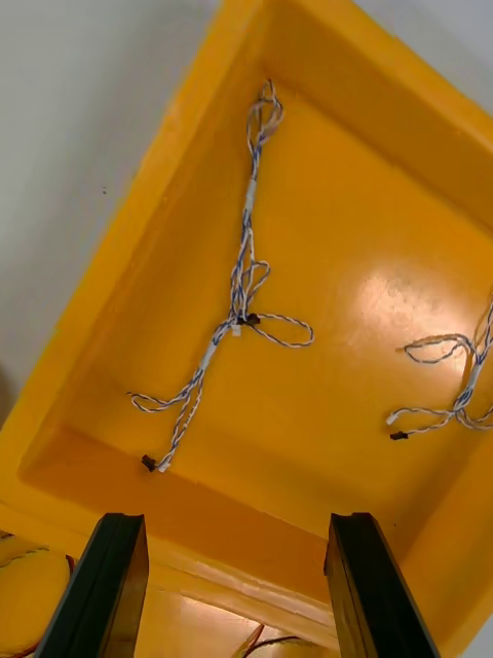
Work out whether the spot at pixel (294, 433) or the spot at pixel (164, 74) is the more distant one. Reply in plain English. The spot at pixel (294, 433).
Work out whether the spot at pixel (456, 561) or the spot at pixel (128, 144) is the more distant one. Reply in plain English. The spot at pixel (456, 561).
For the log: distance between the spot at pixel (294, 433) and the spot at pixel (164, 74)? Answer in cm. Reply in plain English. About 25.6 centimetres, straight-line.
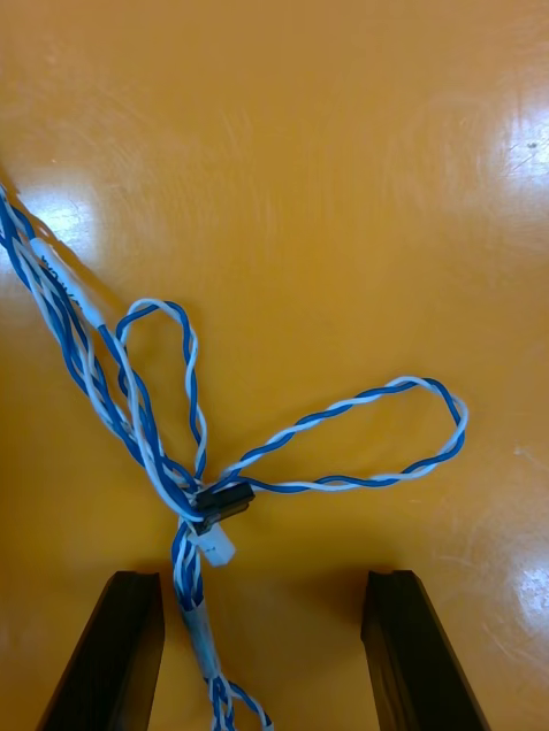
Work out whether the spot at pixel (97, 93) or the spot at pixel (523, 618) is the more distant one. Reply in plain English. The spot at pixel (523, 618).
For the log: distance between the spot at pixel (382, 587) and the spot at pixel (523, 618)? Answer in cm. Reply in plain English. About 3.9 centimetres, straight-line.
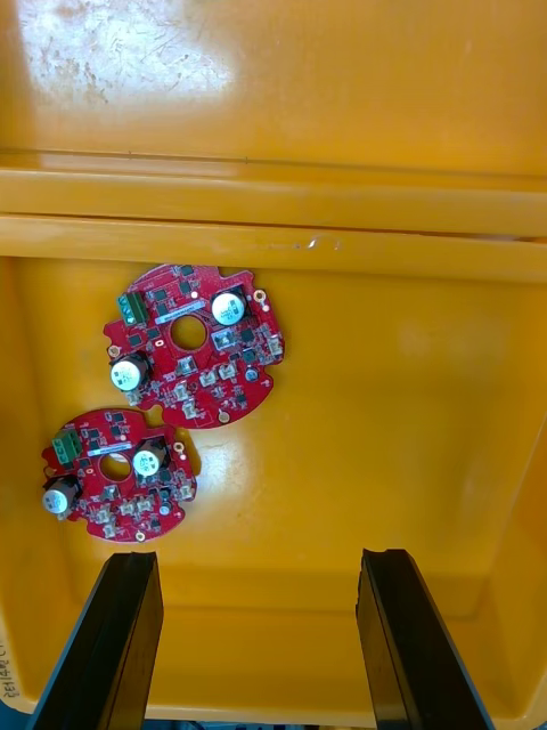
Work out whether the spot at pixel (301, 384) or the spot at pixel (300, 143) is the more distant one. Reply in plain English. The spot at pixel (301, 384).
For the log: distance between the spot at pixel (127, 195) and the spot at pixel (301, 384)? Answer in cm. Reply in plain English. About 14.2 centimetres, straight-line.
